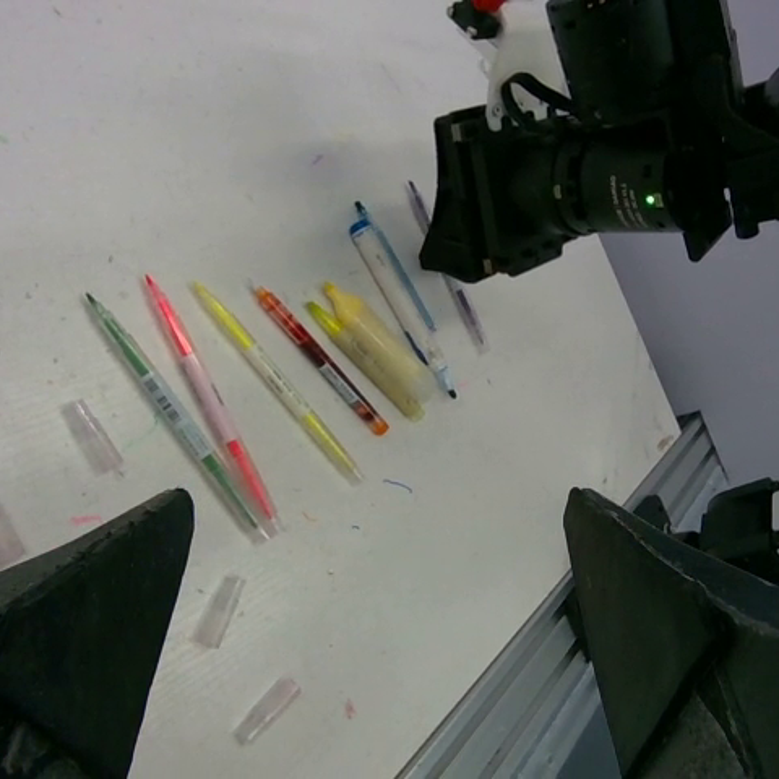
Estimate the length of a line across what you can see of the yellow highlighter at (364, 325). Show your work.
Real size ≈ 10.4 cm
Edges: (324, 285), (431, 392)
Apparent size = √((431 - 324)² + (392 - 285)²) = 151 px
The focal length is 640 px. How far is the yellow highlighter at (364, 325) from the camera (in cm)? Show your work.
Depth = focal length · real size / apparent size = 640 · 10.4 / 151 = 44.1 cm
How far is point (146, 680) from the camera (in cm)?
12.0
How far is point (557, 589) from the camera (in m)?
0.486
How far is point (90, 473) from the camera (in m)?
0.275
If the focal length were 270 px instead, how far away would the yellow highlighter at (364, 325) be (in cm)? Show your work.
Depth = focal length · real size / apparent size = 270 · 10.4 / 151 = 18.6 cm
